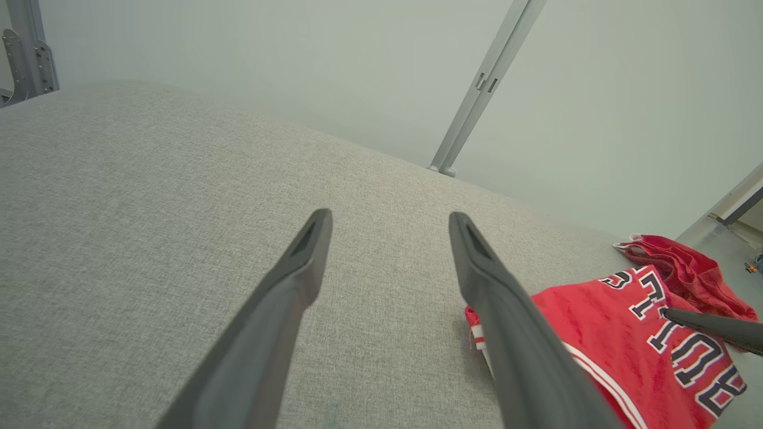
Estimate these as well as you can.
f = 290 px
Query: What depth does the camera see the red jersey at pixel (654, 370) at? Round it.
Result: Close to 21 centimetres.
